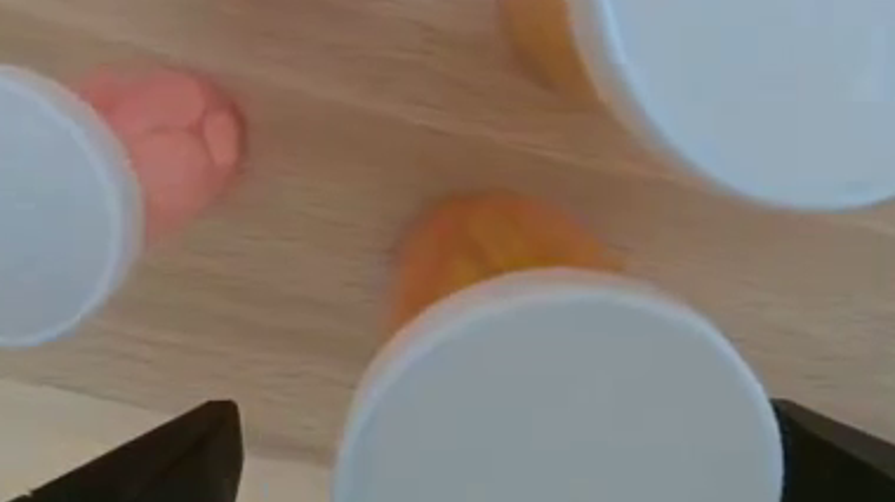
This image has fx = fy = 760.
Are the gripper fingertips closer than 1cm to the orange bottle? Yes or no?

no

